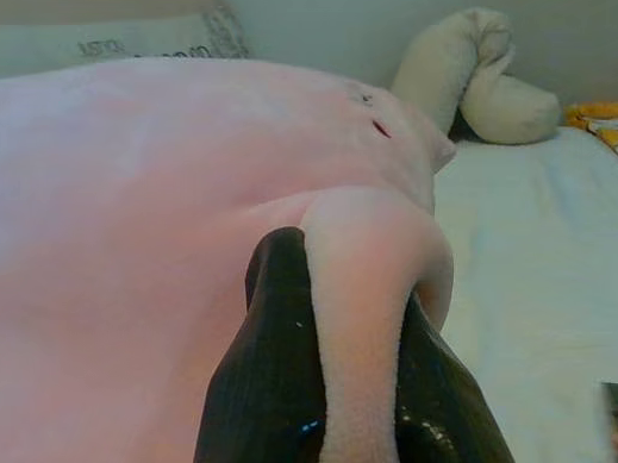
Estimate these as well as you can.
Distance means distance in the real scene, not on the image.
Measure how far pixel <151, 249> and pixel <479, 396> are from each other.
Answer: 8.5 cm
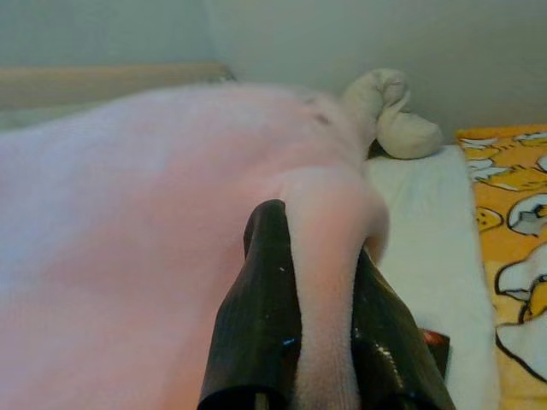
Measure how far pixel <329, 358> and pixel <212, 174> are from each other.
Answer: 8.2 cm
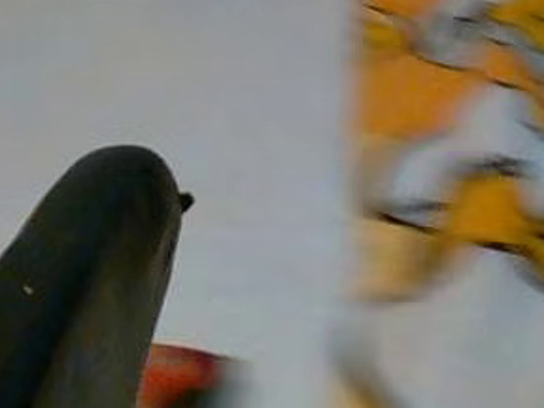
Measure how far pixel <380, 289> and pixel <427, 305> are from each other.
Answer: 3.0 cm
